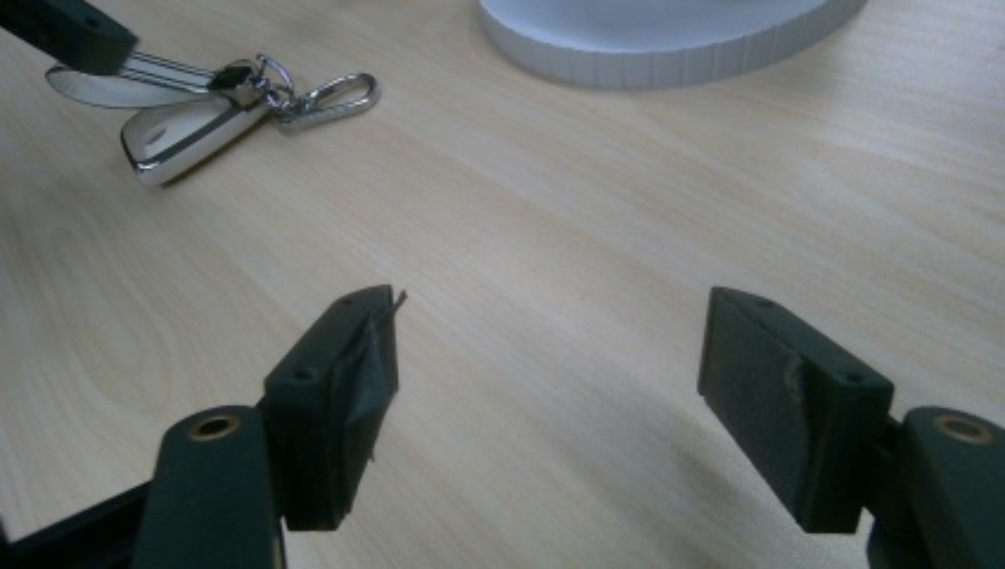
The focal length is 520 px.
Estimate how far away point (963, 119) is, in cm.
15.5
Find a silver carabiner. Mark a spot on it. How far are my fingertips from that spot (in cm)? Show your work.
Where the fingertips would meet: pixel (542, 314), depth: about 11.2 cm
Silver carabiner: pixel (304, 112), depth: about 22.3 cm
Ahead = object depth - fingertip depth = 22.3 - 11.2 = 11.1 cm
Right of the fingertips: about -9.4 cm
Down from the fingertips: about -8.1 cm
Total distance = sqrt(ahead^2 + right^2 + down^2) = sqrt(11.1^2 + (-9.4)^2 + (-8.1)^2) = 16.6 cm
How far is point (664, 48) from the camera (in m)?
0.18
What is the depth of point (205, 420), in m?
0.07
